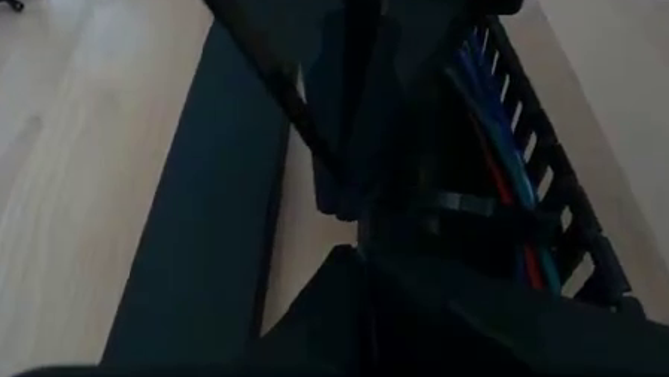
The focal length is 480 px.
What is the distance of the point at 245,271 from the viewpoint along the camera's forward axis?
0.162 meters

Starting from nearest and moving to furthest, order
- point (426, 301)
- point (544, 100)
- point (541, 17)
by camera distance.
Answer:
point (426, 301) < point (544, 100) < point (541, 17)

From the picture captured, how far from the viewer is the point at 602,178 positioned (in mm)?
174

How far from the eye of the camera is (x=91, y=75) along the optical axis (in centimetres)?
25.0

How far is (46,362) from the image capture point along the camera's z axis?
0.159m

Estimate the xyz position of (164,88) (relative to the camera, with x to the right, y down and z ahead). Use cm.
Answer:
(-8.4, -4.9, 23.5)

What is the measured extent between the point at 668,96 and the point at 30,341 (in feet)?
0.838

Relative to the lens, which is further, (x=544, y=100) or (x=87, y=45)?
(x=87, y=45)

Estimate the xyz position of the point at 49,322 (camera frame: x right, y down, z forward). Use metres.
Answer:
(-0.101, 0.047, 0.168)

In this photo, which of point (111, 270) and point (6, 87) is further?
point (6, 87)

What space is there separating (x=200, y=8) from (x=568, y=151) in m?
0.208

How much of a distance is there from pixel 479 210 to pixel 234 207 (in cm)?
8.8

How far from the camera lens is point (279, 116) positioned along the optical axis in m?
0.204

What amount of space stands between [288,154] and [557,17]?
0.145m

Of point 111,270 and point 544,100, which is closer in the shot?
point 111,270

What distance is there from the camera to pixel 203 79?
0.734 feet

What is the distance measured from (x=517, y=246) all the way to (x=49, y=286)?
6.43 inches

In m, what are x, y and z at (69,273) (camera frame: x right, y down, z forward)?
(-0.100, 0.032, 0.179)

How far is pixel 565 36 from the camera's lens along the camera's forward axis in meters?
0.219

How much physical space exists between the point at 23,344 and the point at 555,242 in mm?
176

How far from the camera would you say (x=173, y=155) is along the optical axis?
197 millimetres

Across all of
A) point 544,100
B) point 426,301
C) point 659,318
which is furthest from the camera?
point 544,100

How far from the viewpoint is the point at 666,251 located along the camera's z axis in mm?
155
